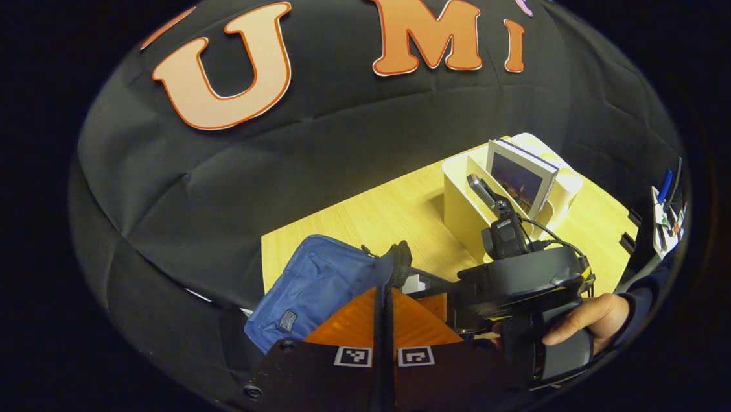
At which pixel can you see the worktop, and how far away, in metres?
(377, 217), 0.602 metres

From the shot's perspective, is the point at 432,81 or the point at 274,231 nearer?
the point at 432,81

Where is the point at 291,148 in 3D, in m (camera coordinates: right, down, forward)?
(-0.185, -0.161, 0.477)

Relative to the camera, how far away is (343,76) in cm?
37.2

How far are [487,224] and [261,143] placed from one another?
0.521 m

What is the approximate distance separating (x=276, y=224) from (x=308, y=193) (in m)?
0.165

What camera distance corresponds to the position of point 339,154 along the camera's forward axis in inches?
21.42

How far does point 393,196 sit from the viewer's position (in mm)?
650

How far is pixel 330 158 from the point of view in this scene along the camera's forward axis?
0.542 meters

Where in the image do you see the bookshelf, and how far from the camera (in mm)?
(464,194), 369 mm

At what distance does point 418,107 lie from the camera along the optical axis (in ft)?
1.678

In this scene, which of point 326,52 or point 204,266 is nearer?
point 326,52

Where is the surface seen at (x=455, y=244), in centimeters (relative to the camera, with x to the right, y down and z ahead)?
(22.5, 10.9, 47.4)

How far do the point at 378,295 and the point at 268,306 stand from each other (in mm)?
332

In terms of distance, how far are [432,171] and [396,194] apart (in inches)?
6.88

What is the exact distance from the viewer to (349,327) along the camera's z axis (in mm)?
88

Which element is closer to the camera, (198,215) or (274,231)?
(198,215)

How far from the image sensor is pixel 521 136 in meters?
0.459

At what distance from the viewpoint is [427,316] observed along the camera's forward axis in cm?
9.5
